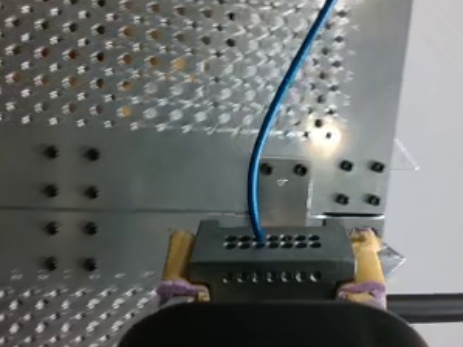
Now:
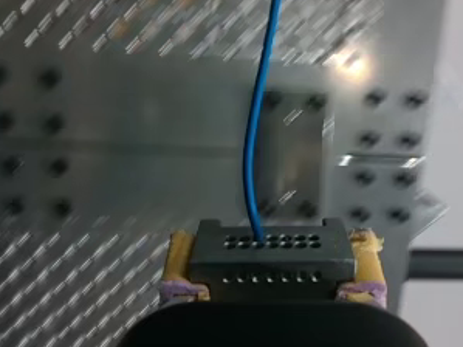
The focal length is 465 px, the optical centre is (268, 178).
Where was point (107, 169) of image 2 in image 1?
[129, 229]
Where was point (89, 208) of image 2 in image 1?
[111, 264]
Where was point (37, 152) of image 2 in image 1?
[71, 216]
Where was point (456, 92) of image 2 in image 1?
[412, 160]
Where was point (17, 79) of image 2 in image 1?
[59, 156]
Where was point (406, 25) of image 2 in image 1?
[369, 109]
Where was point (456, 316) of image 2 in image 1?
out of view
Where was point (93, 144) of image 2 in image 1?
[119, 208]
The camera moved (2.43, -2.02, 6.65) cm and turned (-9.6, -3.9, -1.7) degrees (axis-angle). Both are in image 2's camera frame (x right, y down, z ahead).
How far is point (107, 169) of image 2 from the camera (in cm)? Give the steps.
In image 1: (129, 229)
Lens distortion: small
With the camera's turn undone = (129, 229) rotated by (9.6, 3.9, 1.7) degrees = (163, 147)
Shift in x = 163 - 107 = 56 px
Pixels from centre = 163 - 268 = -105 px
Depth = (focal length * move right - pixels from centre * move ahead) / shift = (465 * 2.43 - (-105) * 6.65) / 56 = (1129.95 - (-698.25)) / 56 = 1828.2 / 56 = 32.6 cm
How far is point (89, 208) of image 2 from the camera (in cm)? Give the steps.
In image 1: (111, 264)
Lens distortion: small
With the camera's turn undone = (111, 264) rotated by (9.6, 3.9, 1.7) degrees = (146, 180)
Shift in x = 146 - 89 = 57 px
Pixels from centre = 146 - 268 = -122 px
Depth = (focal length * move right - pixels from centre * move ahead) / shift = (465 * 2.43 - (-122) * 6.65) / 57 = (1129.95 - (-811.3)) / 57 = 1941.25 / 57 = 34.1 cm
